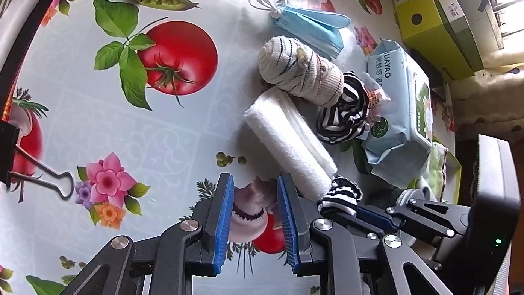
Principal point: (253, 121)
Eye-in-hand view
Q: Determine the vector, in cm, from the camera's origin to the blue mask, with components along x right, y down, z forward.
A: (6.4, -9.5, 21.5)
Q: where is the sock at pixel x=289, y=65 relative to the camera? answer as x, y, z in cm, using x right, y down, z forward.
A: (2.9, -4.5, 18.1)
